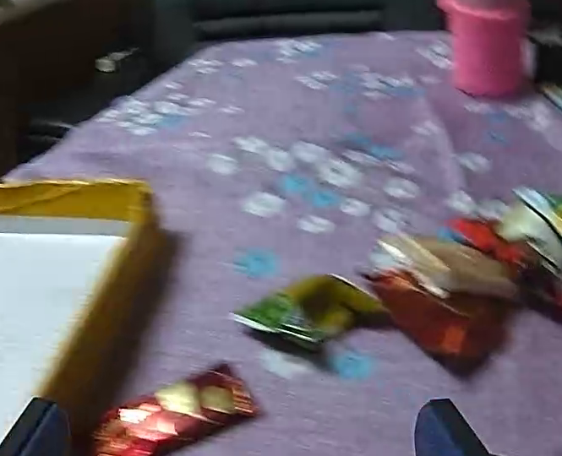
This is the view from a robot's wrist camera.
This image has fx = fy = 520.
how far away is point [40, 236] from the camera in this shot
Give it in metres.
Approximately 0.370 metres.
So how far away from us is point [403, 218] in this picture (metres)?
Approximately 0.339 metres.
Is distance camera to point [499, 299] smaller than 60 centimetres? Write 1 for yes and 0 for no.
1
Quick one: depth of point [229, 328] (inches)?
Approximately 10.9 inches.
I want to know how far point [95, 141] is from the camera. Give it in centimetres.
Approximately 49.6 centimetres.
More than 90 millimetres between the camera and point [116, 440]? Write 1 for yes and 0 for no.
1
